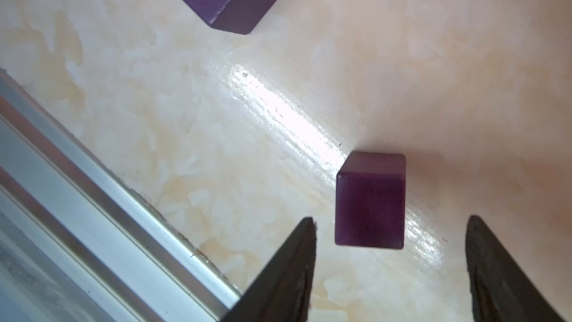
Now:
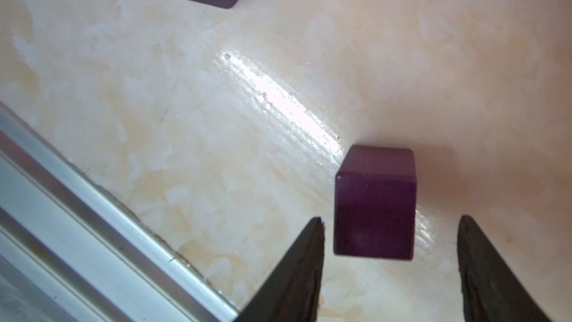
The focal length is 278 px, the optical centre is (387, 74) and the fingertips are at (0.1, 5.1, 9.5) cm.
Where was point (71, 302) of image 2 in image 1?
[102, 296]
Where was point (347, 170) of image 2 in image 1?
[346, 170]
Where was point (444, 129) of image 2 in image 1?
[432, 136]
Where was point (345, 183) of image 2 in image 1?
[344, 181]
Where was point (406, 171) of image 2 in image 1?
[397, 171]
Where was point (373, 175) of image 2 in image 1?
[368, 174]
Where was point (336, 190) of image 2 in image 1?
[337, 188]
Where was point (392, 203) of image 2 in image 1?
[385, 199]
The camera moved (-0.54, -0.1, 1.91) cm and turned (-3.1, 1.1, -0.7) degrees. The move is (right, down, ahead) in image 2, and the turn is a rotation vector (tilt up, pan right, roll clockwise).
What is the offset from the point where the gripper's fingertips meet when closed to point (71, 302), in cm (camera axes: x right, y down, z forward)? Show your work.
Match in image 1: (102, 296)
Lens distortion: small
Corrected for the turn = (102, 296) rotated by (3.1, -1.1, 0.7) degrees = (100, 273)
Parallax in x = 100 - 71 = 29 px
Pixels from centre = 100 - 387 = -287 px
Depth = (focal length × move right - pixels from centre × move ahead) / parallax = (278 × (-0.54) - (-287) × 1.91) / 29 = (-150.12 - (-548.17)) / 29 = 398.05 / 29 = 13.7 cm
Right of the camera ≈ -15.6 cm
Down from the camera ≈ 10.5 cm
From the fingertips = (right, down, depth) - fingertips = (-15.6, 10.5, 13.7) - (0.1, 5.1, 9.5) = (-15.7, 5.4, 4.2) cm
Between the fingers? no
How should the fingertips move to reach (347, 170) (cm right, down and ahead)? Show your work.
Match in image 1: (346, 170)
Lens distortion: small
Corrected for the turn = (346, 170) rotated by (3.1, -1.1, 0.7) degrees = (340, 153)
Parallax in y = 153 - 170 = -17 px
Pixels from centre = 153 - 74 = 79 px
Depth = (focal length × move down - pixels from centre × move ahead) / parallax = (278 × (-0.1) - 79 × 1.91) / (-17) = (-27.8 - 150.89) / (-17) = -178.69 / (-17) = 10.5 cm
Right of the camera ≈ -1.5 cm
Down from the camera ≈ 3.4 cm
From the fingertips = (right, down, depth) - fingertips = (-1.5, 3.4, 10.5) - (0.1, 5.1, 9.5) = (-1.6, -1.7, 1.0) cm
Between the fingers? no
